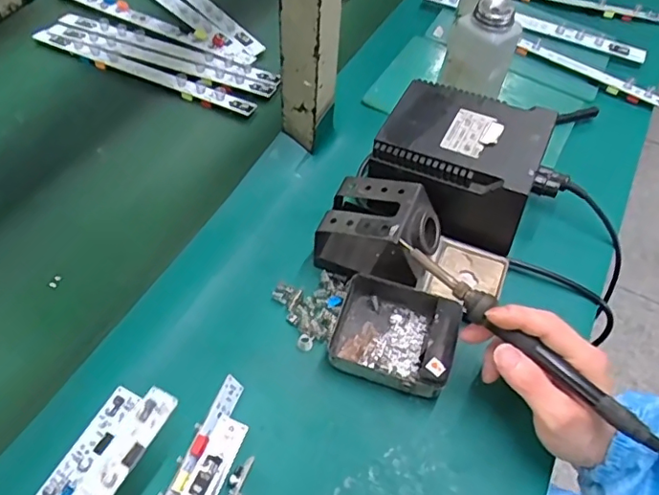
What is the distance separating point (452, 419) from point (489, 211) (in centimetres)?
17.3

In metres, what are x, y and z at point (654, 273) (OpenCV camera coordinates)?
(0.797, 0.063, 1.324)

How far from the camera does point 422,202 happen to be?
1.490ft

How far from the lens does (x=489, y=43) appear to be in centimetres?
52.3

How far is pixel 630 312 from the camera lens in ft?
4.239

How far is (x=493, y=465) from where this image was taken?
398mm

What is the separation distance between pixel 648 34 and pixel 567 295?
0.475 meters

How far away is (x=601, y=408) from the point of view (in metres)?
0.342

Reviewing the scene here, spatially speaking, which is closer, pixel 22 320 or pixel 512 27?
pixel 22 320

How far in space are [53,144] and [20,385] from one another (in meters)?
0.247

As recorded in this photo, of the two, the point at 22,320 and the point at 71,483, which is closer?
the point at 71,483

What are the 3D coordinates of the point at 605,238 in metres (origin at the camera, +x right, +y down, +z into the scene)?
(0.264, -0.008, 0.516)

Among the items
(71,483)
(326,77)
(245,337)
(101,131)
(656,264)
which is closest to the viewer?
(71,483)

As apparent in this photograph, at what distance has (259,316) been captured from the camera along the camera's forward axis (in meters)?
0.456

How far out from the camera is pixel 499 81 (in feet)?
1.839

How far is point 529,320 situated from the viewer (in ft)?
1.179

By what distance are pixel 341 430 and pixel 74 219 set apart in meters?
0.301

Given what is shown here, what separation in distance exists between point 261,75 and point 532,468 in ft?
1.579

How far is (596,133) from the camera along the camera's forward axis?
2.019 ft

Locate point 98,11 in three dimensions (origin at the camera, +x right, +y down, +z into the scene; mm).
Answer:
(-288, -294, 677)

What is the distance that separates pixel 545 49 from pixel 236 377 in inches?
21.21

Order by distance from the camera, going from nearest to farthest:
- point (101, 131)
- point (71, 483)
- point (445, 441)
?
point (71, 483) < point (445, 441) < point (101, 131)

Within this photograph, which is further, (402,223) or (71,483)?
(402,223)
